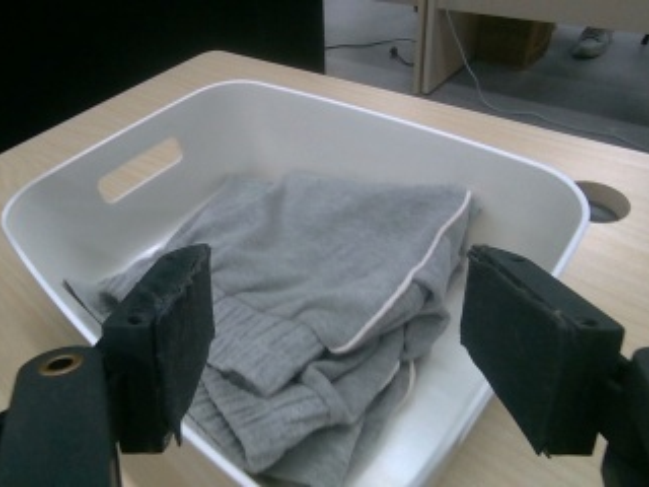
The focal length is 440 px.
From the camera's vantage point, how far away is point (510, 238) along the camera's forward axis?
0.842 feet

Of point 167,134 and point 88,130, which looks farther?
point 88,130

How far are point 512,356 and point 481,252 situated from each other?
0.88 inches

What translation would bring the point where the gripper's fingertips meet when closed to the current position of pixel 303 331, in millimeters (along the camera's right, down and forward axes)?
(-13, 39, 112)

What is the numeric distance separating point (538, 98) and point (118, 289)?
1846 millimetres

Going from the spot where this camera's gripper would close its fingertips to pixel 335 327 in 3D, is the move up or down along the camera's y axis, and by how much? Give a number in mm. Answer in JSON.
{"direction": "down", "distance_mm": 36}

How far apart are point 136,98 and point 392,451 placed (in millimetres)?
523

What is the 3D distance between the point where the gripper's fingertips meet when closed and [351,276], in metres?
0.149

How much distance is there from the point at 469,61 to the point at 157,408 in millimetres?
2190

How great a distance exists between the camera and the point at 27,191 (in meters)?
0.256

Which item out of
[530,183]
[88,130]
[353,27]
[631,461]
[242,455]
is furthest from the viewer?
[353,27]

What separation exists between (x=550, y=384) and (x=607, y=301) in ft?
0.829

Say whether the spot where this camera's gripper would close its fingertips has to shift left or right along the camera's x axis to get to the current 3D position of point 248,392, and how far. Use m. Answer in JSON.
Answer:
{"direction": "left", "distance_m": 0.039}

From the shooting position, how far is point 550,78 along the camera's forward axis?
1823mm

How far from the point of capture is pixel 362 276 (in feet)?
0.841

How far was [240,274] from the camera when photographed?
267 millimetres

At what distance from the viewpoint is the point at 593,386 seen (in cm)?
7.1

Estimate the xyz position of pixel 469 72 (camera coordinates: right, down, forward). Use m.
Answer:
(0.606, -0.721, 1.886)

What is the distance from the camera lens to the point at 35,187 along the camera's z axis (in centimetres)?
26.1

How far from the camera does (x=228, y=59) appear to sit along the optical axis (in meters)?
0.617

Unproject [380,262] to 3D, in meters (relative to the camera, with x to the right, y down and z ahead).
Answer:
(0.032, 0.011, 0.258)

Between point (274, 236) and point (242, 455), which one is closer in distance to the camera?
point (242, 455)

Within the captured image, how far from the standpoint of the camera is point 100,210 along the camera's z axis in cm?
30.1

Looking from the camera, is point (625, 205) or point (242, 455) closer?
point (242, 455)

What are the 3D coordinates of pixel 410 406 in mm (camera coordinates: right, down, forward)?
(46, 89, 242)

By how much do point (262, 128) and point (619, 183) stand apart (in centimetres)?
28.6

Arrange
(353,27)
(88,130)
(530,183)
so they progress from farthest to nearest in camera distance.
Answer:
1. (353,27)
2. (88,130)
3. (530,183)
